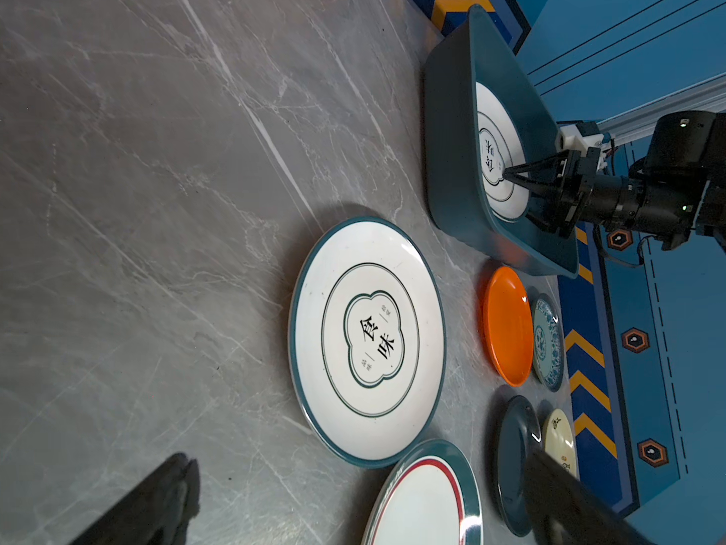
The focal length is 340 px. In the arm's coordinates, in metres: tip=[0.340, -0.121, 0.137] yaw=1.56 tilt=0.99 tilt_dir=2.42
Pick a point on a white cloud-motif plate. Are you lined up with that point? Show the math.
White cloud-motif plate: at (366, 321)
Going straight down, the gripper lands at: (191, 420)
Offset right in the image ≈ 0.131 m
Offset up in the image ≈ 0.058 m
Image right, in the arm's axes = (cos(yaw), sin(yaw)) = (cos(1.56), sin(1.56)) = (0.011, 1.000)
Image up, in the arm's axes = (-sin(yaw), cos(yaw)) = (-1.000, 0.011)
Move = offset right × image right + offset up × image up = 0.131 × (0.011, 1.000) + 0.058 × (-1.000, 0.011) = (-0.057, 0.132) m
Goal = tip + move = (0.340, -0.121) + (-0.057, 0.132) = (0.283, 0.011) m
Length of the move = √((-0.057)² + 0.132²) = 0.144 m
Lined up (within 0.02 m)? 0.144 ≥ 0.02, so no
